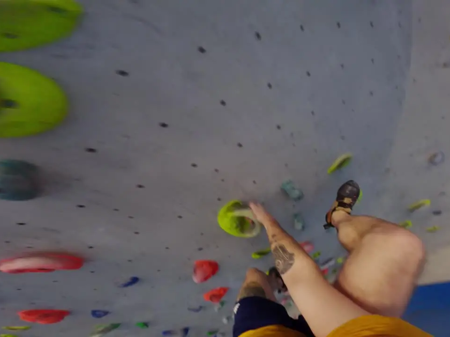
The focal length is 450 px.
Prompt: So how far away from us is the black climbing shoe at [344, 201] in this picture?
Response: Around 187.0 centimeters

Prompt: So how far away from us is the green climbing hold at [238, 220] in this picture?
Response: Around 180.5 centimeters

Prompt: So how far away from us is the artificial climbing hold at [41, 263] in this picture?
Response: Around 154.5 centimeters

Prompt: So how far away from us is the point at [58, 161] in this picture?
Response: Around 134.2 centimeters

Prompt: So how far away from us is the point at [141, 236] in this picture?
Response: Around 168.9 centimeters

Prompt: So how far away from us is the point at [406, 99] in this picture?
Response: Around 168.4 centimeters

